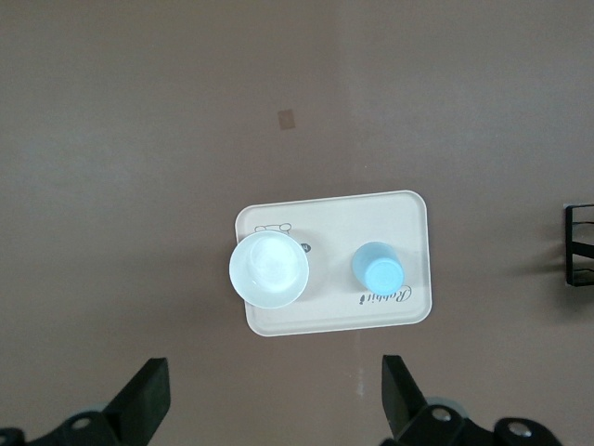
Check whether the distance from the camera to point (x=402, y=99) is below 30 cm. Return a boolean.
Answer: False
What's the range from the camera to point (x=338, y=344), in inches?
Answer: 23.9 in
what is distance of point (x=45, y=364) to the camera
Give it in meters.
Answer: 0.625 m
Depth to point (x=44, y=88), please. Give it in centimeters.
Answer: 57.1 cm
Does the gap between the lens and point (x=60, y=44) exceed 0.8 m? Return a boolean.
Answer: False
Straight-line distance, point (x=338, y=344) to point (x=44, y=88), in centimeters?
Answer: 63.5 cm
